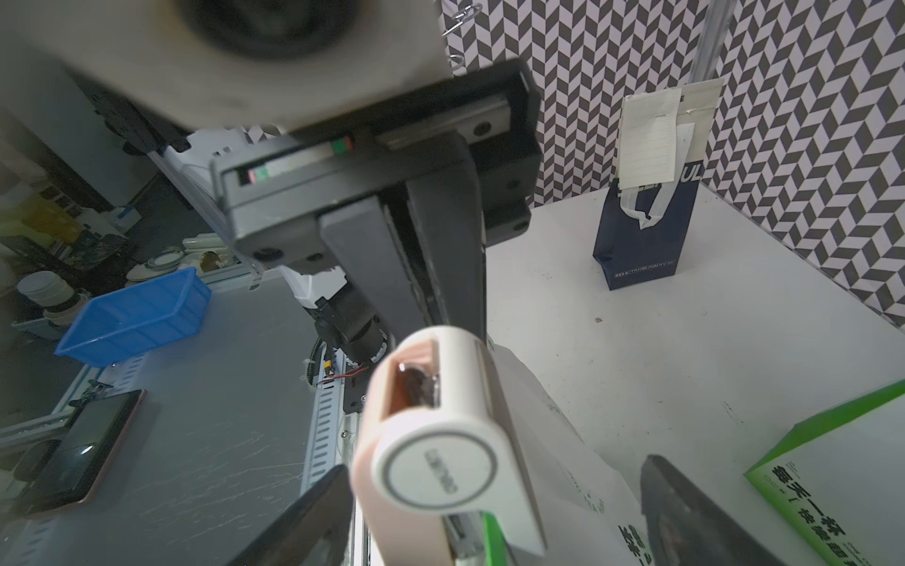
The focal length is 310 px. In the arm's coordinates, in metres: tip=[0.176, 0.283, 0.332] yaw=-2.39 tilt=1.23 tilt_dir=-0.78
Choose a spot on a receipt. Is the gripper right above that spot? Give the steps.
Receipt: at (646, 142)
Spot straight below the gripper: below the image
Gap right in the image ≈ 0.201 m
Gap up in the image ≈ 0.378 m
Image right, in the arm's axes = (cos(yaw), sin(yaw)) = (cos(-2.39), sin(-2.39)) = (-0.731, -0.683)
Image up, in the arm's axes = (-sin(yaw), cos(yaw)) = (0.683, -0.731)
Move = gap right × image right + gap up × image up = 0.201 × (-0.731, -0.683) + 0.378 × (0.683, -0.731) = (0.111, -0.414) m
Target = tip + move = (0.176, 0.283) + (0.111, -0.414) = (0.287, -0.131) m
Length of the move = √(0.111² + (-0.414)²) = 0.429 m
Lined up (within 0.02 m)? 0.429 ≥ 0.02, so no
